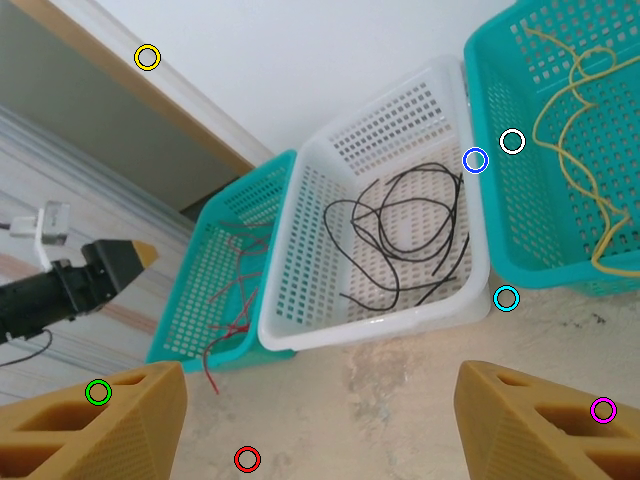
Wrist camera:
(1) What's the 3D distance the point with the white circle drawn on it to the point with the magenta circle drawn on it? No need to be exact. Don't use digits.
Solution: Thirty-eight centimetres
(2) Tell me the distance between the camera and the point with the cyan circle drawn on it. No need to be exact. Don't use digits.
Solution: Thirty-eight centimetres
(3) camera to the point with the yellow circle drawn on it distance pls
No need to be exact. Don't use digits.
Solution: Sixty-nine centimetres
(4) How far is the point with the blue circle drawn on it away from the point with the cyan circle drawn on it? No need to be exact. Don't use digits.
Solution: Fourteen centimetres
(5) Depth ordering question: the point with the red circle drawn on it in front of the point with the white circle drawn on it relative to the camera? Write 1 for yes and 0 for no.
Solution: 0
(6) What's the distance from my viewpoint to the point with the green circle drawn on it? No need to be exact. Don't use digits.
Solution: Seven centimetres
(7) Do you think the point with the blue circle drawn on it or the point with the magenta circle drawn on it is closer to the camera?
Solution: The point with the magenta circle drawn on it
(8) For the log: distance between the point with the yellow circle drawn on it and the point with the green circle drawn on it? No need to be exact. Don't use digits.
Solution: Seventy-five centimetres
